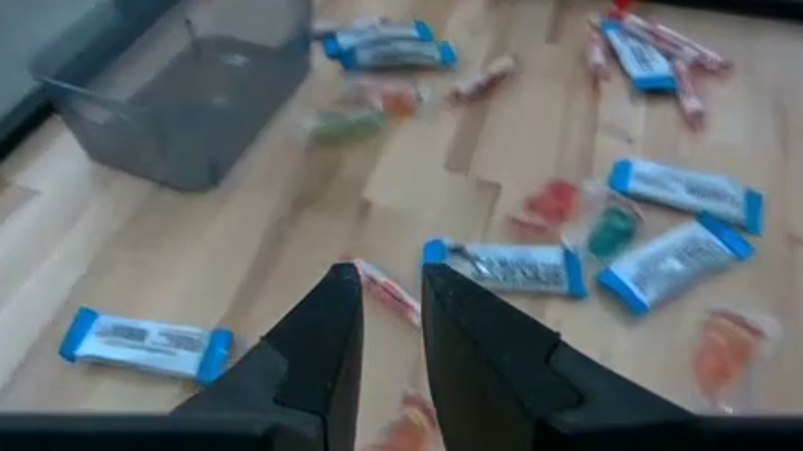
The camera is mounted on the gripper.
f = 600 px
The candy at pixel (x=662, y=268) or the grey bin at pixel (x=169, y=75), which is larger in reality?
The grey bin

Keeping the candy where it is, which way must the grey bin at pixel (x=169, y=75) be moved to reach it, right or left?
Right

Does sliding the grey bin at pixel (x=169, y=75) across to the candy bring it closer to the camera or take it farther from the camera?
Closer

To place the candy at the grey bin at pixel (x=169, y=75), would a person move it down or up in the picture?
Up

